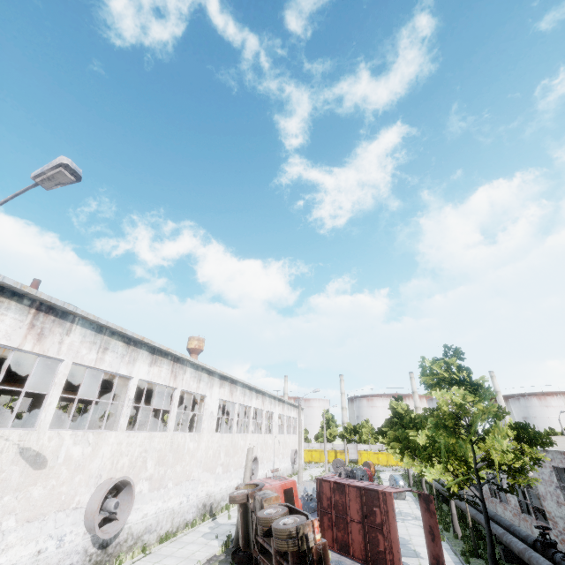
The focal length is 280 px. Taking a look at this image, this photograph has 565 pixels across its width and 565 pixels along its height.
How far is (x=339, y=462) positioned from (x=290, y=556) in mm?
43456

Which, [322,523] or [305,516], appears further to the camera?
[322,523]

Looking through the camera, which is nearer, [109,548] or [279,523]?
[279,523]

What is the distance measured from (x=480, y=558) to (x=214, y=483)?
56.3 feet

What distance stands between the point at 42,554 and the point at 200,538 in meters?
8.73

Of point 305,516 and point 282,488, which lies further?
point 282,488

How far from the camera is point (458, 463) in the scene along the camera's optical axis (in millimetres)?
12938

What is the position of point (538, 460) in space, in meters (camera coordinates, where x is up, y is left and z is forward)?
(-7.58, -10.92, 12.03)

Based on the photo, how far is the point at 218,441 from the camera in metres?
23.1

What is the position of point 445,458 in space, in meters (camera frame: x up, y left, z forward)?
(-8.43, -7.79, 13.52)

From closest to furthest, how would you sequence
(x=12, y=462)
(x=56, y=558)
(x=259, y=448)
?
1. (x=12, y=462)
2. (x=56, y=558)
3. (x=259, y=448)

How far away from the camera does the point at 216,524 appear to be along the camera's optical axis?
19.0 m

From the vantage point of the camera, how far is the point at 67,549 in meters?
11.2

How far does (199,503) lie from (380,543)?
12.7m

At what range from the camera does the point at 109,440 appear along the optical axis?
531 inches

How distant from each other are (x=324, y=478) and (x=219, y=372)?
11124 millimetres

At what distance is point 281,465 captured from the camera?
37844 millimetres

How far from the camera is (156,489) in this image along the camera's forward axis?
52.7 feet

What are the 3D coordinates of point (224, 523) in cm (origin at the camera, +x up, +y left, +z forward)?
(-1643, 393, 1922)

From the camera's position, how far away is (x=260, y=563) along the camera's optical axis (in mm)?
12203

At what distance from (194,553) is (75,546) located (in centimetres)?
578

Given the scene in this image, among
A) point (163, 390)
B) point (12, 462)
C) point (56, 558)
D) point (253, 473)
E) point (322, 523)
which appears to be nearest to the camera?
point (12, 462)

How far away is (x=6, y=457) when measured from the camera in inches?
380
